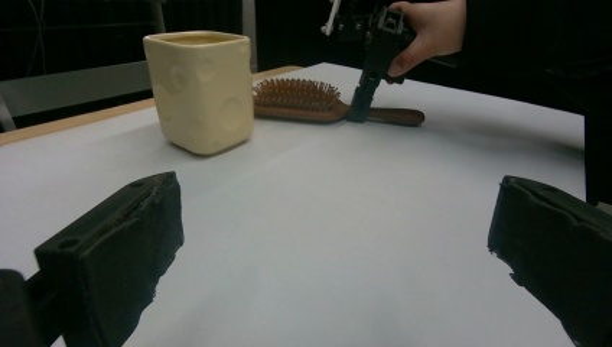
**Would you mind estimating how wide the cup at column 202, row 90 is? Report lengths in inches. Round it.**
Something like 4in.

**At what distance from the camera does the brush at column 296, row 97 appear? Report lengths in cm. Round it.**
The depth is 41cm.

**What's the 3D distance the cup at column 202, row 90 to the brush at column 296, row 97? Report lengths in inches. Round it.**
Around 6in.

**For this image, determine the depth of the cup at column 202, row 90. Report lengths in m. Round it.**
About 0.29m from the camera.

